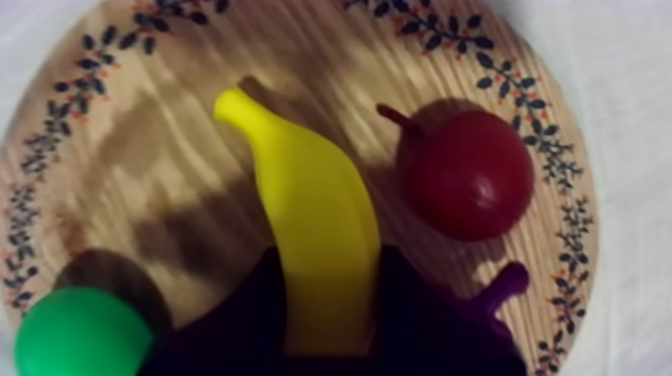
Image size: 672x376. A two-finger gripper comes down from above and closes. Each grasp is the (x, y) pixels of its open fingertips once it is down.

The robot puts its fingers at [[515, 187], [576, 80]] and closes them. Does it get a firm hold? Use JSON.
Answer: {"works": false, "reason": "finger_hits_object"}

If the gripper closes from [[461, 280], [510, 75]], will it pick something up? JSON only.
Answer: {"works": true}

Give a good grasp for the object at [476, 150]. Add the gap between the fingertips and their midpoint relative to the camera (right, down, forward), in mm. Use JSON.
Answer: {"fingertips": [[423, 251], [479, 88]], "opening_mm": 69, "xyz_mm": [41, -7, 148]}

